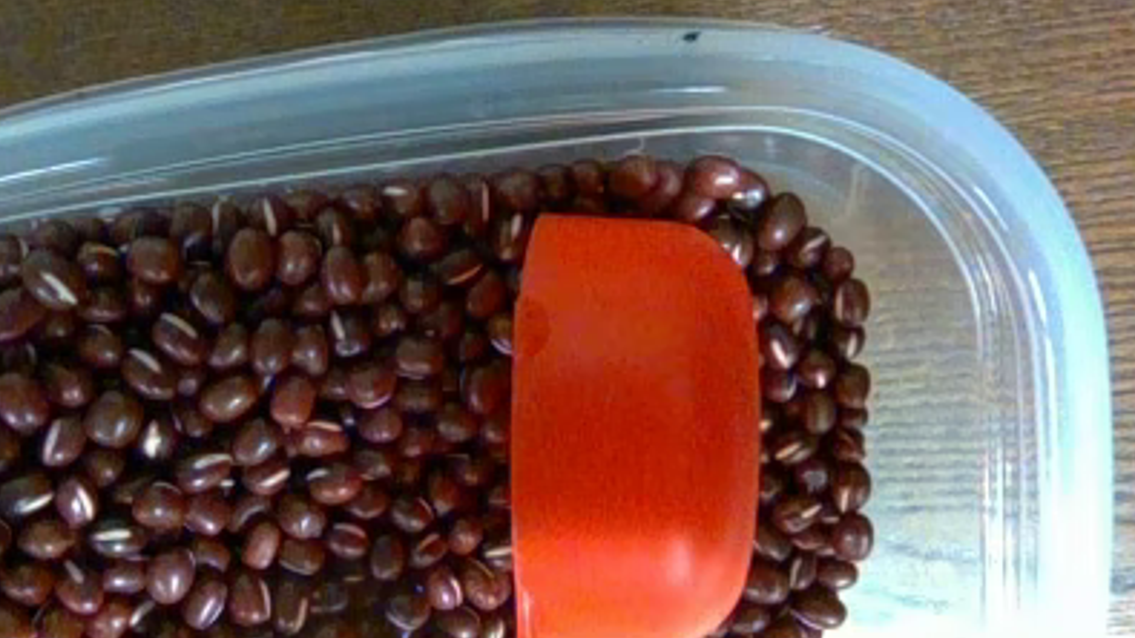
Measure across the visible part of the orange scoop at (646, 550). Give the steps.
Real size ≈ 2.8 cm
Edges: (515, 550), (748, 550)
Size in the image = 748 − 515 = 233 px
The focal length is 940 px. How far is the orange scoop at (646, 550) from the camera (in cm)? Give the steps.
Depth = focal length × real size ÷ size in the image = 940 × 2.8 ÷ 233 = 11.3 cm
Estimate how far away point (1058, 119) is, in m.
0.164
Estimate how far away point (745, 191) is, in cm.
12.5
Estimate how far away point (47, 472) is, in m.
0.115
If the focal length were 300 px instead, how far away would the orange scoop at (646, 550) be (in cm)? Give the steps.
Depth = focal length × real size ÷ size in the image = 300 × 2.8 ÷ 233 = 3.6 cm
